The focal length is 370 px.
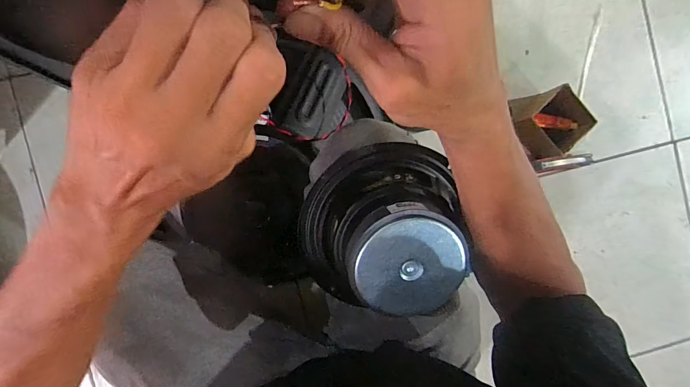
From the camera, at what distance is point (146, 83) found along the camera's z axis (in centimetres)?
13.6

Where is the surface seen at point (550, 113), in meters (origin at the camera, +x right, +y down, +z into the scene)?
(0.379, -0.148, 0.711)

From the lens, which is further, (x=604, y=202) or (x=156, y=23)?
(x=604, y=202)

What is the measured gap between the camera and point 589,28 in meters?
0.753

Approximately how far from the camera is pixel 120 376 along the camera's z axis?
329mm

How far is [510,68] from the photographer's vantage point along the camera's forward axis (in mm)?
734

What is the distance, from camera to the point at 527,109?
68.9 cm

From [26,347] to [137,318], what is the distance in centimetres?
12.0

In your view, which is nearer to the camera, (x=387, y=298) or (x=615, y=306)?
(x=387, y=298)

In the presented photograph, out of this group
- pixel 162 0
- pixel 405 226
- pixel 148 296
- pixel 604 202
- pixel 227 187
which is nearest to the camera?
pixel 162 0

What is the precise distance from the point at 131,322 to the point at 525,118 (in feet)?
2.261

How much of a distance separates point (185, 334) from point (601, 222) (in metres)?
0.791

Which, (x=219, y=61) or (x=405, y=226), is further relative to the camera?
(x=405, y=226)

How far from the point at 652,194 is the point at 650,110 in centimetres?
17.1

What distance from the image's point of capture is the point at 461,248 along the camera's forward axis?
0.989 ft

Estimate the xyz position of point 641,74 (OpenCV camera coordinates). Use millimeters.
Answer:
(588, -236, 774)

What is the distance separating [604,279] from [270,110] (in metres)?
0.736

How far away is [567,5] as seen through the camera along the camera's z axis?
2.414 feet

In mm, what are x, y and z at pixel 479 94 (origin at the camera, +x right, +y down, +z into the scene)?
(70, -52, 199)

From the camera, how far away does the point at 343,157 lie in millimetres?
346

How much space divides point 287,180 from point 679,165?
0.846 m

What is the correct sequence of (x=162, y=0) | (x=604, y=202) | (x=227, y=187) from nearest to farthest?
(x=162, y=0) → (x=227, y=187) → (x=604, y=202)

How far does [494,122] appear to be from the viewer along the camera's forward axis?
21.7 centimetres
